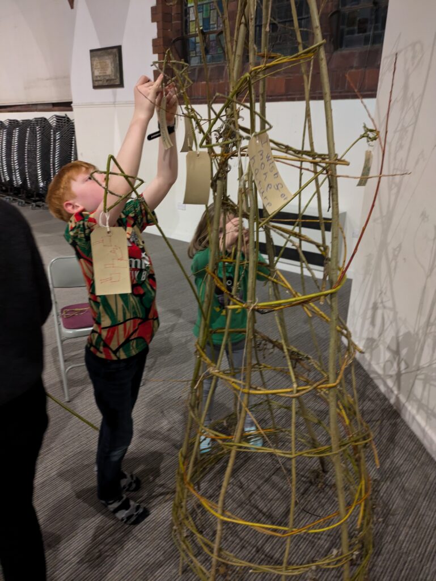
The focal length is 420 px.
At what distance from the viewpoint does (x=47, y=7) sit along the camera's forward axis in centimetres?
530

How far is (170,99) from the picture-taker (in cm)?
101

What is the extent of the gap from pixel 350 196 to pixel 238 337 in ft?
7.24

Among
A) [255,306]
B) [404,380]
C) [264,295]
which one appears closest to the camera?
[255,306]

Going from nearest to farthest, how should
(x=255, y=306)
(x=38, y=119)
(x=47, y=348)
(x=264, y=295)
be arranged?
(x=255, y=306) < (x=47, y=348) < (x=264, y=295) < (x=38, y=119)

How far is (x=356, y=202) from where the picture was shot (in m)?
3.19

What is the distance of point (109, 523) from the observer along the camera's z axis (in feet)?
4.40

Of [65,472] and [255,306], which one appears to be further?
[65,472]

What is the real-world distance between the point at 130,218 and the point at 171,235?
11.5 feet

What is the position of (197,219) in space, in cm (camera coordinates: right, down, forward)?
(-21, -72, 431)

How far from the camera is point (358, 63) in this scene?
3.01m

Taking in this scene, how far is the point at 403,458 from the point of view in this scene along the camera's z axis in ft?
5.18

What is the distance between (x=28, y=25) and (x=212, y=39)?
3.52 meters

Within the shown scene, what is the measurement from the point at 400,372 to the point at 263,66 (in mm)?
1481

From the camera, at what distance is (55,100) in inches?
231

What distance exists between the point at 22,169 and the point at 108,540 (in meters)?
5.76

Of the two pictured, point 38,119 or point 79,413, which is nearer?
point 79,413

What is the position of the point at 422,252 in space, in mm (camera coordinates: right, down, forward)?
(775, -143, 1602)

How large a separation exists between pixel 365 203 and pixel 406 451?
117cm

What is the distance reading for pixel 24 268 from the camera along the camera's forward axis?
78 centimetres

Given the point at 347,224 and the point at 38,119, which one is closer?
the point at 347,224

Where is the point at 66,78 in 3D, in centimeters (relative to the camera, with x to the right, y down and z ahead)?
(-202, -282, 562)

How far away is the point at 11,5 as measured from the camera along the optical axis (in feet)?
19.7
